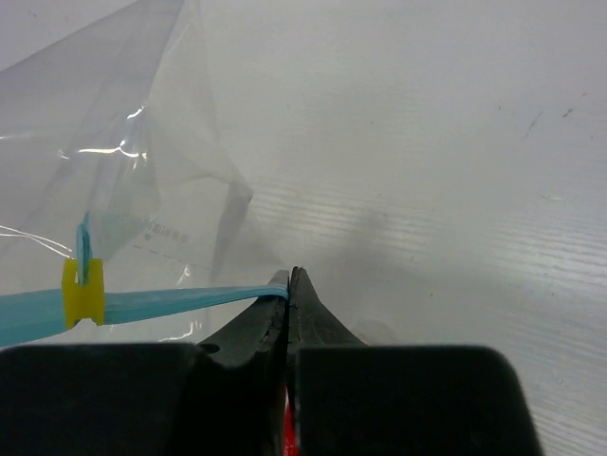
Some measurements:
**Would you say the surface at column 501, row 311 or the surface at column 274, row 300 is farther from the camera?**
The surface at column 501, row 311.

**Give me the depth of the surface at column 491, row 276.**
223 mm.

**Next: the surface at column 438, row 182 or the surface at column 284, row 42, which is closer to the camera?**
The surface at column 438, row 182.

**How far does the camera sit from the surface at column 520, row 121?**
219 mm.

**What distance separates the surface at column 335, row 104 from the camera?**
261 mm.

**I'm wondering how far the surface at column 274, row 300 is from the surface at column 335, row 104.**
190 mm.

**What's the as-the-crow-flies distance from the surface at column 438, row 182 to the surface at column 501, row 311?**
86 mm.

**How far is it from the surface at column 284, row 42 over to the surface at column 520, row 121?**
171 mm.

